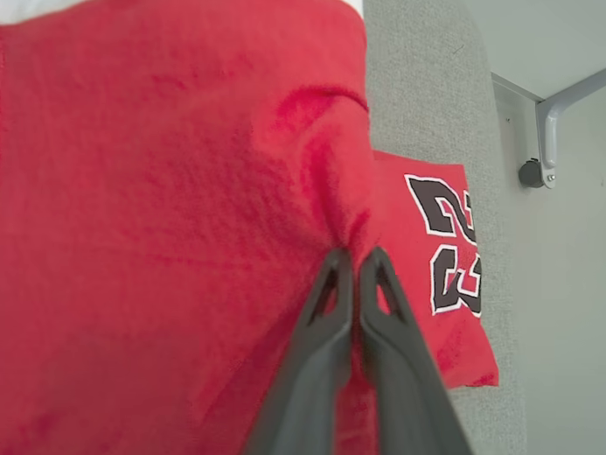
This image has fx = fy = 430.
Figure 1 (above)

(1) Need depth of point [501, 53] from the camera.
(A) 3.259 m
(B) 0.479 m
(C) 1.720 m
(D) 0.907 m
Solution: (D)
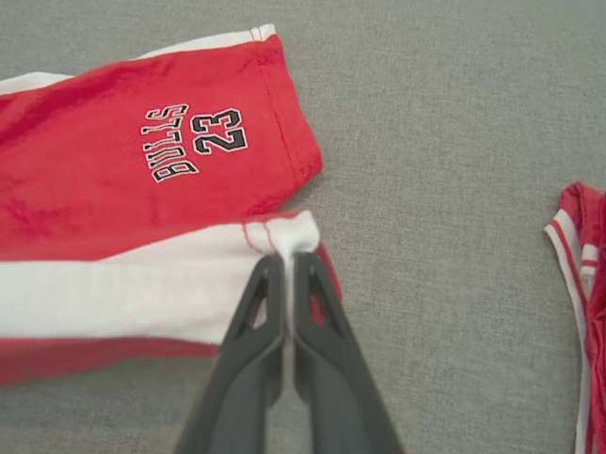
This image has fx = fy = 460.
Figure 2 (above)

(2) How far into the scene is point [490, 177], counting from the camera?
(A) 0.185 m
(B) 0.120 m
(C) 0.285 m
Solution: (C)
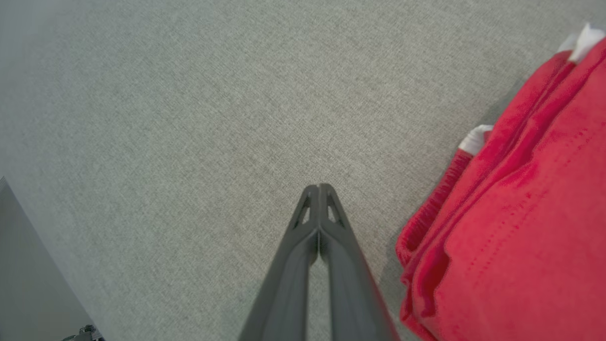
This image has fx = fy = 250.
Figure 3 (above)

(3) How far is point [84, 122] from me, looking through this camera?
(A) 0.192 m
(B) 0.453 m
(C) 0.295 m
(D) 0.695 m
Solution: (A)
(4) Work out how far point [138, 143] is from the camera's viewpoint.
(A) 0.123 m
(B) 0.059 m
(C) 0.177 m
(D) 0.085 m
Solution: (C)
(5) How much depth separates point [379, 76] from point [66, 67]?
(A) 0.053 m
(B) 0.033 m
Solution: (A)
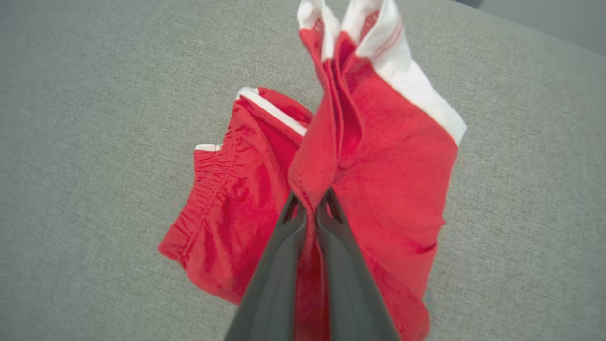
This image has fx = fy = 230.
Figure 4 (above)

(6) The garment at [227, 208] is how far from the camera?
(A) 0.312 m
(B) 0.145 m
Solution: (B)
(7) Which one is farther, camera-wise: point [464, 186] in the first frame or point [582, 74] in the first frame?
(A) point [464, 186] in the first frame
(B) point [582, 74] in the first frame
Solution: (B)
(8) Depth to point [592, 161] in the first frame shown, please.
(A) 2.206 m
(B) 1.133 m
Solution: (B)
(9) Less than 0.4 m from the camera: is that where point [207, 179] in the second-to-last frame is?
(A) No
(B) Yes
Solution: (B)
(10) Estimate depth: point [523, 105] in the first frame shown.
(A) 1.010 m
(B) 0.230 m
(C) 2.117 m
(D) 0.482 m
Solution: (A)
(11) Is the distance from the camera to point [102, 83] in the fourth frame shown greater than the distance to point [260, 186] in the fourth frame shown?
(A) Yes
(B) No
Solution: (A)
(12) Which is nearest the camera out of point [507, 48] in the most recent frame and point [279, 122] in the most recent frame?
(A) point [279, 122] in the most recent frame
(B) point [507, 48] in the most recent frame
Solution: (A)
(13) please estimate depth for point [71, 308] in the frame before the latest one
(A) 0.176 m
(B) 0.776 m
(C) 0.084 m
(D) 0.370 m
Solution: (A)
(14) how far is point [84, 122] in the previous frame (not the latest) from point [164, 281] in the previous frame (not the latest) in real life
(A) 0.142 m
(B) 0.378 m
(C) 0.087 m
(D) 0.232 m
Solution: (A)
